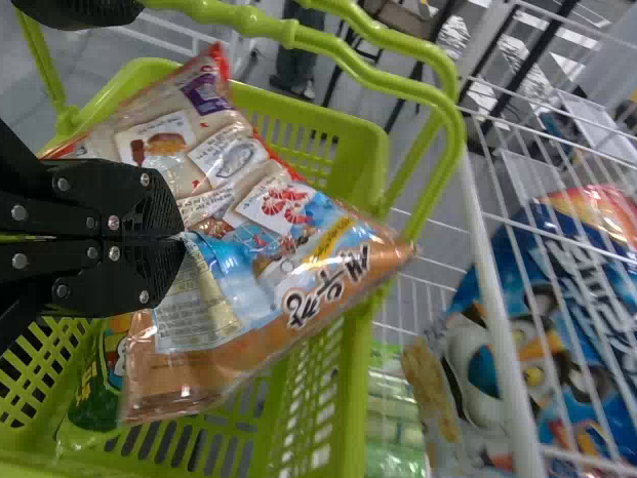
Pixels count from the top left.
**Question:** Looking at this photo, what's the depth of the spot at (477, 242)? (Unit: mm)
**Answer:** roughly 267 mm

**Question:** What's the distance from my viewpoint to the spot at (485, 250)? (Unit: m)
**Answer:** roughly 0.261 m

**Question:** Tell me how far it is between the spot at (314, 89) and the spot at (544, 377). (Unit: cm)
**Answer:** roughly 206.4 cm

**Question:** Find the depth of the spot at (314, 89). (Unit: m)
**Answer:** roughly 2.184 m

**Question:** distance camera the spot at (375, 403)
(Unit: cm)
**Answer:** roughly 67.7 cm

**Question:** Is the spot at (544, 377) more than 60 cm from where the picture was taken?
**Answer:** no

